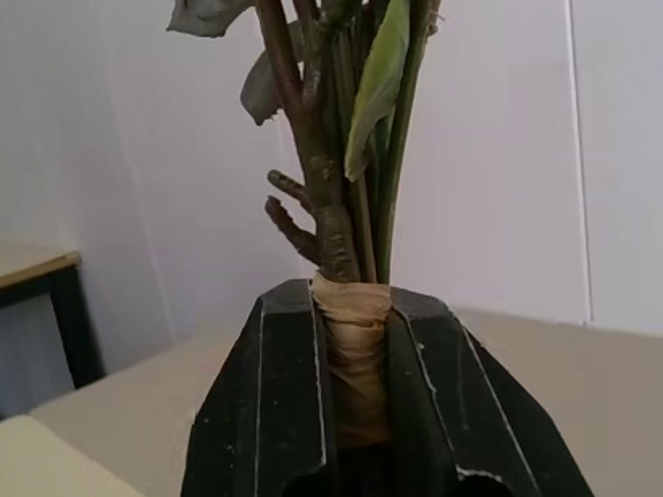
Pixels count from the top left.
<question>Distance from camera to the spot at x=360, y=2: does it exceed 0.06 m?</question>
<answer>Yes</answer>
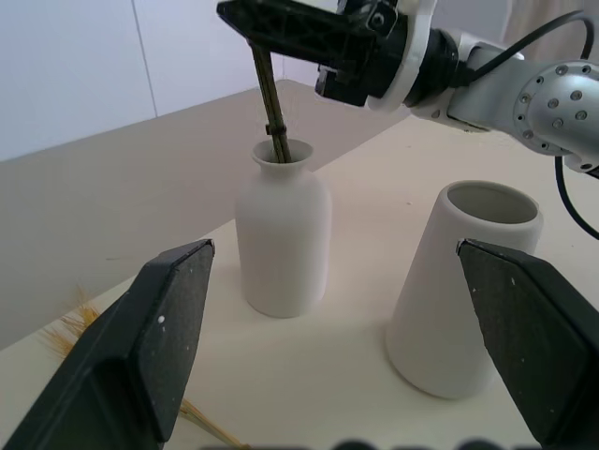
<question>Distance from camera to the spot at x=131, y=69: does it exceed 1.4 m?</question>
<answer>No</answer>
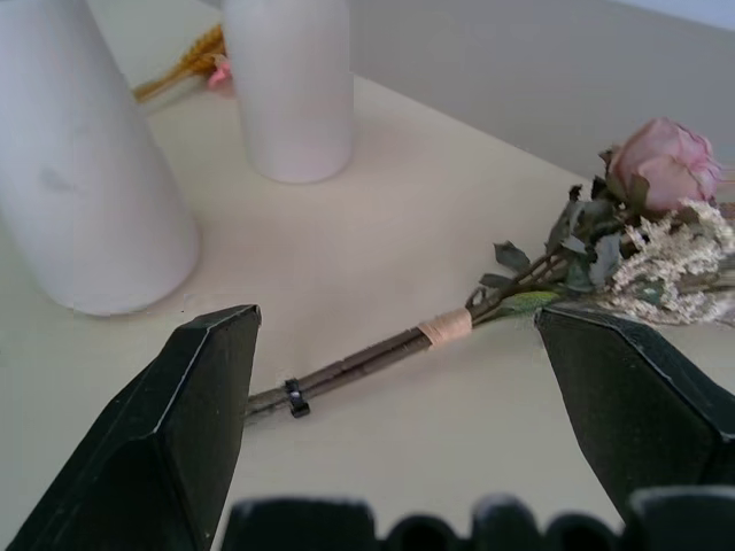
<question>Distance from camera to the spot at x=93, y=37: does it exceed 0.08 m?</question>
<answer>Yes</answer>
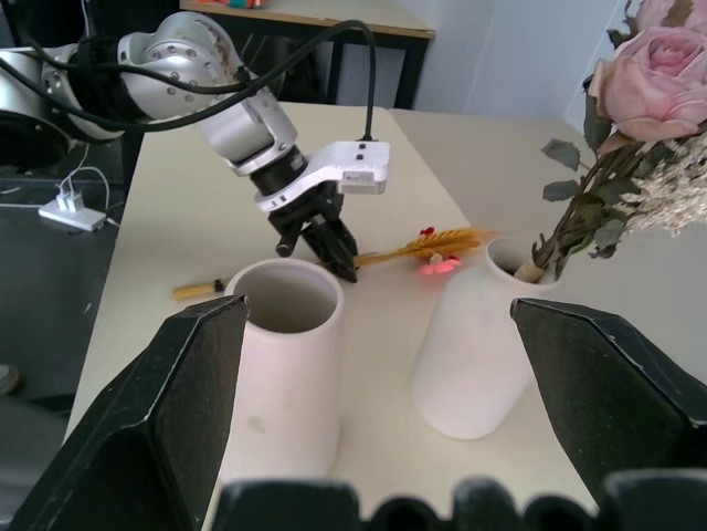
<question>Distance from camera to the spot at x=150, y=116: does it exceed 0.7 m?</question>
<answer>No</answer>
